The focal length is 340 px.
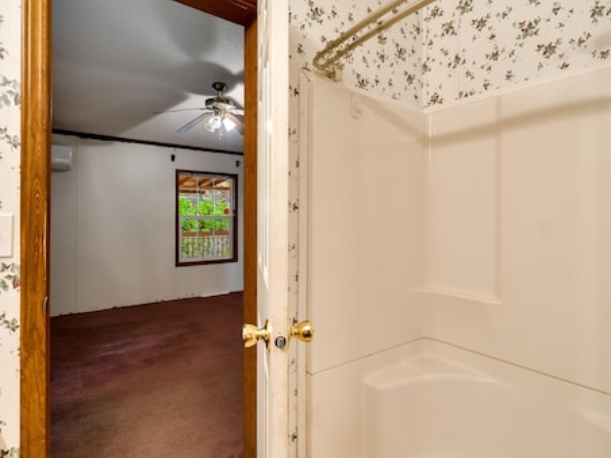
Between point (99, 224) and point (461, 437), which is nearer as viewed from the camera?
point (461, 437)

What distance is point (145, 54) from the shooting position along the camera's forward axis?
2.43 m

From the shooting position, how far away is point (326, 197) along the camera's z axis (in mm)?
1386

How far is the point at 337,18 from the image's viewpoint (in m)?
1.46

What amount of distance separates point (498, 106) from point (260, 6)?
3.69 ft

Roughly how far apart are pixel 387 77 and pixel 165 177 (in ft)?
13.9

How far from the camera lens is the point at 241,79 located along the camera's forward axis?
282cm

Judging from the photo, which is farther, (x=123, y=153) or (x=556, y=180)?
(x=123, y=153)

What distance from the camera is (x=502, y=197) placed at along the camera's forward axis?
1529 millimetres

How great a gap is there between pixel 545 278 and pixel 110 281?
4.93 metres

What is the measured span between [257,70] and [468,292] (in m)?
1.39

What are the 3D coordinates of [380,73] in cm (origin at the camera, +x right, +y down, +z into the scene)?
(36, -75, 161)

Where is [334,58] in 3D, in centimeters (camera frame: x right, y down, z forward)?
(11, -66, 128)

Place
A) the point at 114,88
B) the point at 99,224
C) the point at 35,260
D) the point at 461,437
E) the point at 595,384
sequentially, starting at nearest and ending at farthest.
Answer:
the point at 35,260, the point at 595,384, the point at 461,437, the point at 114,88, the point at 99,224

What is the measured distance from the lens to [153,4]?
1.89m

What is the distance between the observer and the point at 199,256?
216 inches

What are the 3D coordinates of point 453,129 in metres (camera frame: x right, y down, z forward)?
(0.74, -0.50, 1.68)

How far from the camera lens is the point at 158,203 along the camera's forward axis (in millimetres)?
4997

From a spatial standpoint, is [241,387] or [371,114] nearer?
[371,114]

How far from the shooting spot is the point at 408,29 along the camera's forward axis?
1719mm

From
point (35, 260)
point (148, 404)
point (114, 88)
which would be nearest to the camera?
point (35, 260)

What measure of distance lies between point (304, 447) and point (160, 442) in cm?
101

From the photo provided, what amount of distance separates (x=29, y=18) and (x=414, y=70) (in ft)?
5.26
